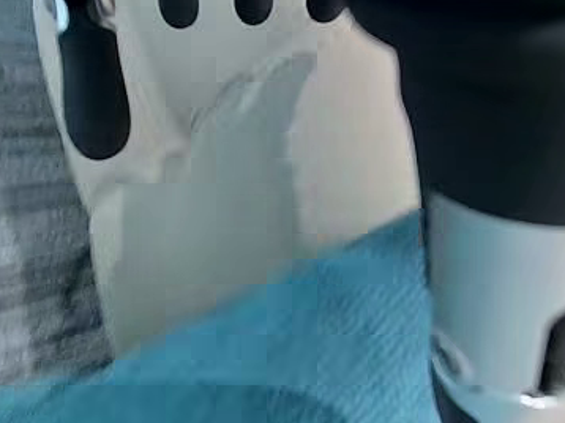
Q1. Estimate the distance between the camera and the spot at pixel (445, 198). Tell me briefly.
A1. 7.0 cm, roughly.

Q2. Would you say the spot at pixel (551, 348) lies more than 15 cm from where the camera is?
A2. nope

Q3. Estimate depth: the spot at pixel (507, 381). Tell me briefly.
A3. Depth: 7.9 cm.

